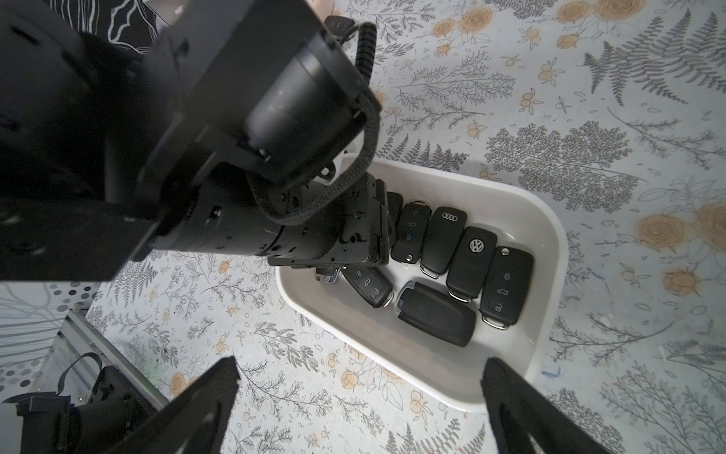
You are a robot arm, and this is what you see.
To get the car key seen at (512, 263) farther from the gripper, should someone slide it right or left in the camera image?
right
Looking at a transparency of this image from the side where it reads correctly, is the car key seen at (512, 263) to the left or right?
right
